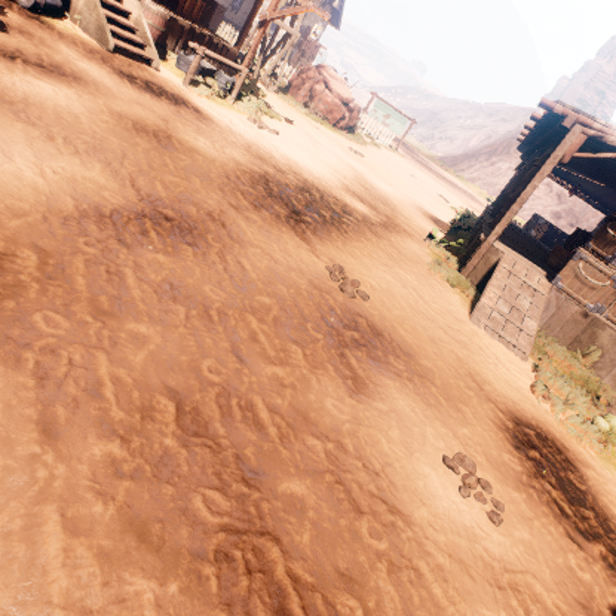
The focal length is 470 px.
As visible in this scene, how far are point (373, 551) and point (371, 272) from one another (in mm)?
4535

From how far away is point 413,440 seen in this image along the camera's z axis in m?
3.82

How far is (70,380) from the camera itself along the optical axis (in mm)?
2595

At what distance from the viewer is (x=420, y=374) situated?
4.89 m

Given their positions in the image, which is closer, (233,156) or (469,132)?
(233,156)

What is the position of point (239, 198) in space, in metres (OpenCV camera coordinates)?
(-0.89, -1.48, 6.36)

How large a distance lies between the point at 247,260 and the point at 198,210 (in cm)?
95

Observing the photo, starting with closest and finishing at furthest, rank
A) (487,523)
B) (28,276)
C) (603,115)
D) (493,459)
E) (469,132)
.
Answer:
(28,276) → (487,523) → (493,459) → (469,132) → (603,115)

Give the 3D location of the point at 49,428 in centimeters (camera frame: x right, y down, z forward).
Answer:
(-117, 54, 233)

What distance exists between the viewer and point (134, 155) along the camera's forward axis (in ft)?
18.4

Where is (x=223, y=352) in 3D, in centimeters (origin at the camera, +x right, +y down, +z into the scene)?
(-59, 31, 347)

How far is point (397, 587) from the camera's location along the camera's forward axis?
2.60 meters

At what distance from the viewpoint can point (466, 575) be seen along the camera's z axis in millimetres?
2924

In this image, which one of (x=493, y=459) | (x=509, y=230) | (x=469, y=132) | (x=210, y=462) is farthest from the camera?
(x=469, y=132)

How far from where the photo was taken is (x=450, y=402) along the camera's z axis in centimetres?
471

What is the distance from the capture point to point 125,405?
2655 millimetres

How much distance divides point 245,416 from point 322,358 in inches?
47.3

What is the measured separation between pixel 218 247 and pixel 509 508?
348 cm

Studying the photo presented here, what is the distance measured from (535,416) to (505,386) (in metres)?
0.48

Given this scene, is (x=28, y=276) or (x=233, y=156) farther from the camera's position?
(x=233, y=156)

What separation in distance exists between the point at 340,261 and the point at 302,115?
540 inches

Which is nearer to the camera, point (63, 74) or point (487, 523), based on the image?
point (487, 523)

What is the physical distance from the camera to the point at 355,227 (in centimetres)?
842
